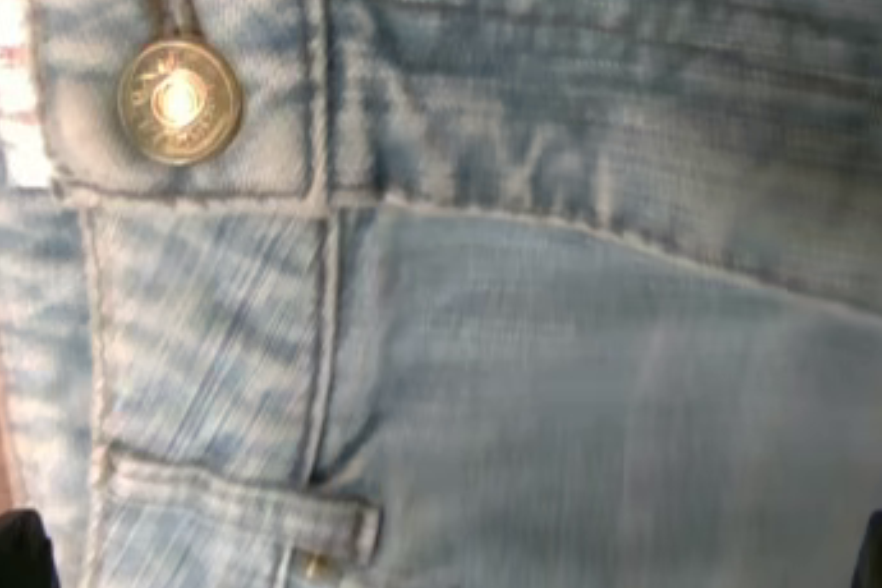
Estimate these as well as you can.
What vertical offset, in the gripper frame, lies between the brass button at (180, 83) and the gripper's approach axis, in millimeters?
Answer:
40 up
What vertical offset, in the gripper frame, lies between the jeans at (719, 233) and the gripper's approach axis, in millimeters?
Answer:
16 up
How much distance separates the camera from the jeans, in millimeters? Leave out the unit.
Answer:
137
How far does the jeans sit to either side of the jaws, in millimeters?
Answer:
43 right
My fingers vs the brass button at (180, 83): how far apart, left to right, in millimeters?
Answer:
43 left
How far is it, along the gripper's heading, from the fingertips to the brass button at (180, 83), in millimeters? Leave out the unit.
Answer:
57
